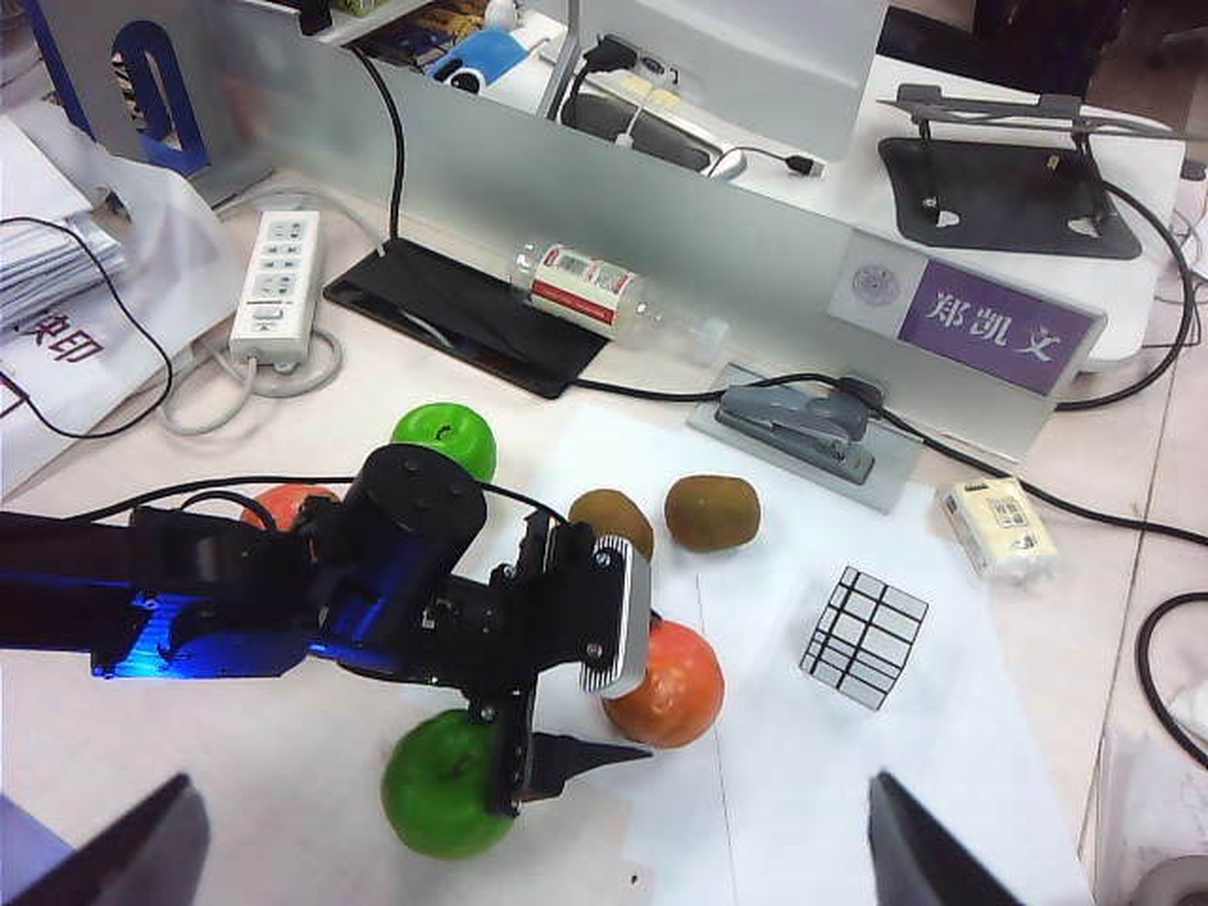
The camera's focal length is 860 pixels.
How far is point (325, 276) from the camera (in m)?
0.843
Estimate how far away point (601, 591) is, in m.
0.408
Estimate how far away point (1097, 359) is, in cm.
74.2
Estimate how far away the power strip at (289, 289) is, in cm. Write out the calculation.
Physical span ≈ 6.2 cm
Endpoints: (244, 283), (316, 294)
Span in the image = √((316 - 244)² + (294 - 283)²) = 73 px
Distance from the camera = focal length · physical span / span in the image = 860 · 6.2 / 73 = 73.0 cm
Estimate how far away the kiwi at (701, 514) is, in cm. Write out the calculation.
Physical span ≈ 6.9 cm
Endpoints: (665, 514), (759, 514)
Span in the image = 759 - 665 = 94 px
Distance from the camera = focal length · physical span / span in the image = 860 · 6.9 / 94 = 63.1 cm
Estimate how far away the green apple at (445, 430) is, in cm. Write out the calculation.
Physical span ≈ 7.2 cm
Endpoints: (407, 413), (495, 453)
Span in the image = √((495 - 407)² + (453 - 413)²) = 97 px
Distance from the camera = focal length · physical span / span in the image = 860 · 7.2 / 97 = 63.8 cm
